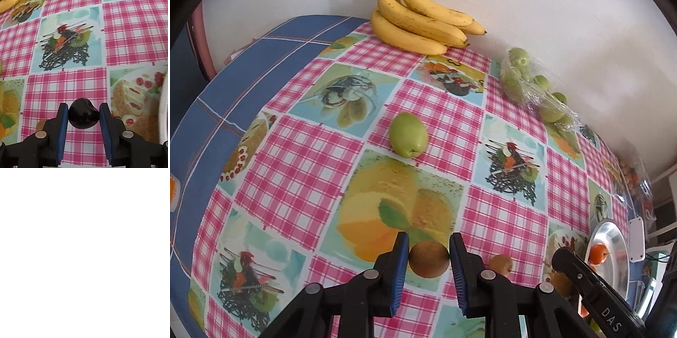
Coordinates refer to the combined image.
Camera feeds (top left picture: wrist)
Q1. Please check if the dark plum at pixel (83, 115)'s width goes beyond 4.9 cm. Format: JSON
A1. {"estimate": false}

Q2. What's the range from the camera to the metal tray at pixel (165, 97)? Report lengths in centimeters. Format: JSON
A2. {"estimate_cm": 12}

